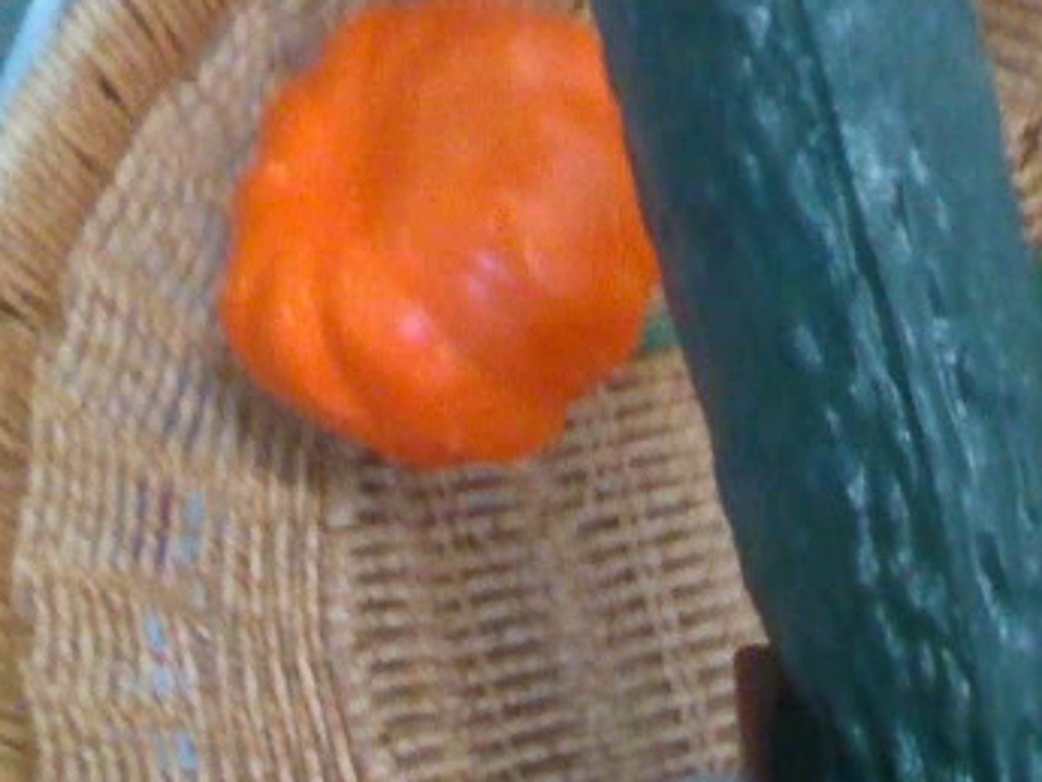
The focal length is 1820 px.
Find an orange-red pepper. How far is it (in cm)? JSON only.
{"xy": [442, 276], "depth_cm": 29.6}
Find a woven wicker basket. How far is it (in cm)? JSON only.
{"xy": [228, 671], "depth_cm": 32.8}
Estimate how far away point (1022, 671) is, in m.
0.151
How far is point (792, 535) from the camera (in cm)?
15.8
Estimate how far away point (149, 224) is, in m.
0.332
